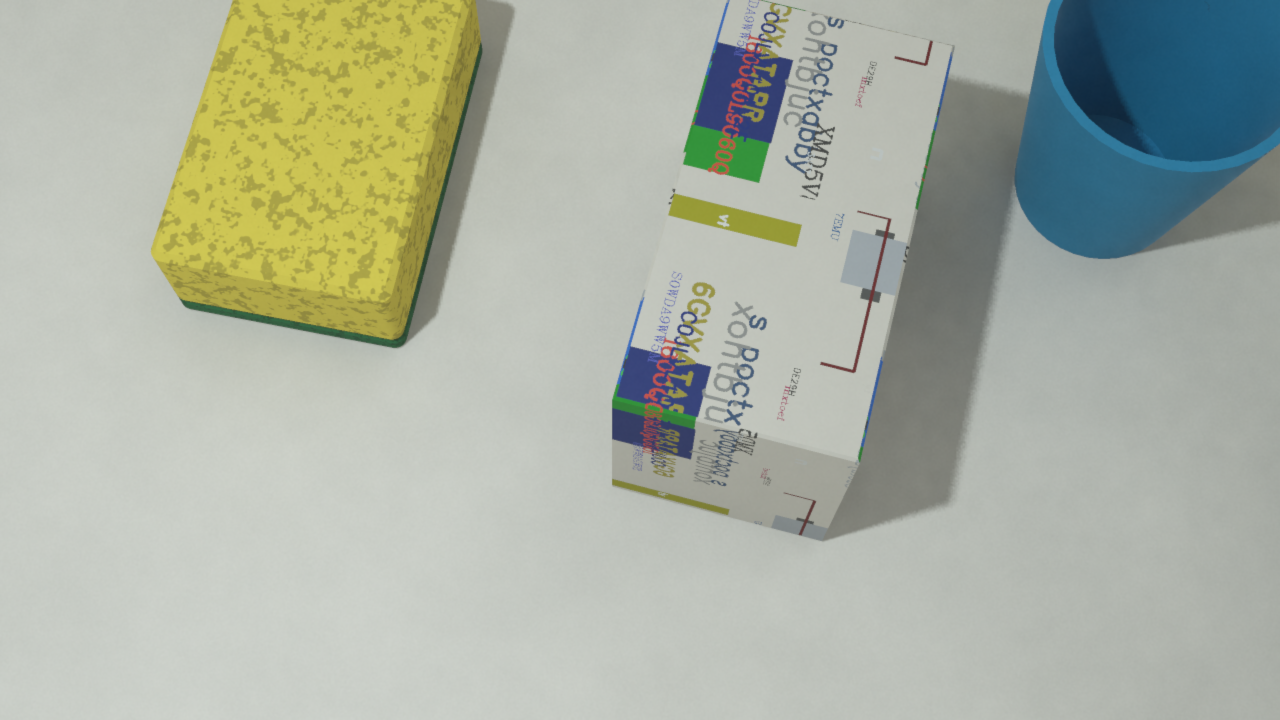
distance from the cup at (x=1150, y=104) to the box at (x=778, y=268) is roughly 16 cm
In this image, the depth of the spot at pixel (x=808, y=15) is roughly 44 cm.
Looking at the cup at (x=1150, y=104) and the box at (x=778, y=268), what sits nearer the lens is the box.
The sponge at (x=321, y=163) sits 47 cm from the camera.
The z-distance from the camera to the spot at pixel (x=856, y=169) is 42 cm.
The distance from the spot at pixel (x=808, y=15) to the sponge at (x=321, y=163) is 14 cm.
Measured from the camera, the spot at pixel (x=215, y=98) is 47 cm away.
